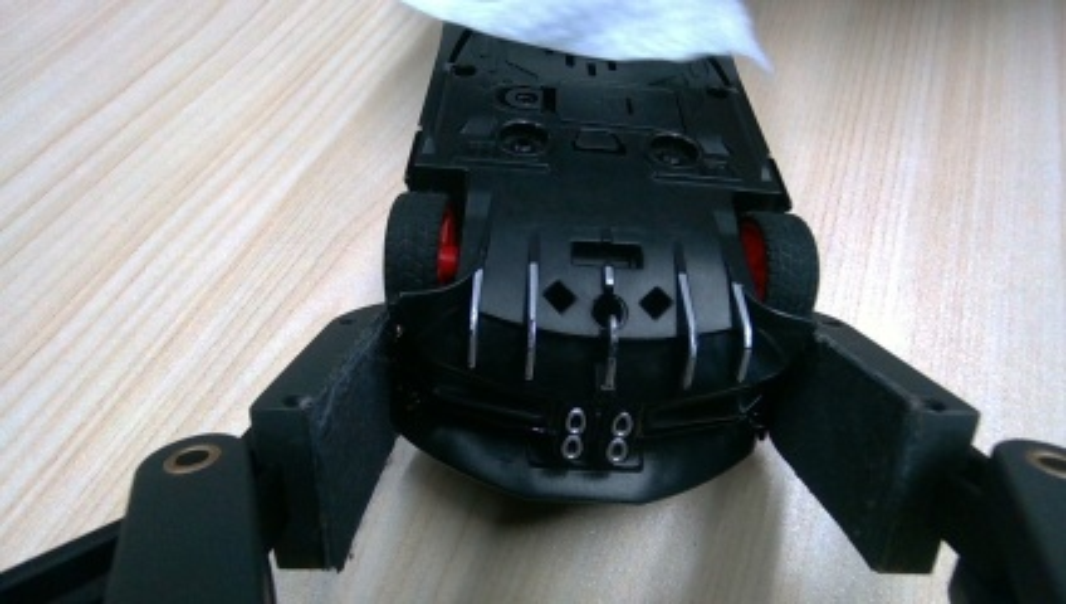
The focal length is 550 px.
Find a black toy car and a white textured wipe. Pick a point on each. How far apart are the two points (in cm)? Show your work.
Black toy car: at (602, 257), depth ≈ 8.0 cm
White textured wipe: at (617, 31), depth ≈ 11.6 cm
Difference in the image plane ≈ 5.2 cm
Depth difference = 11.6 - 8.0 = 3.6 cm
Distance = sqrt(difference in the image plane^2 + depth difference^2) = sqrt(5.2^2 + 3.6^2) = 6.3 cm
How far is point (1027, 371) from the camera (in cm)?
11.3
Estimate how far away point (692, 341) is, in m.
0.073
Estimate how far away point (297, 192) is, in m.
0.148
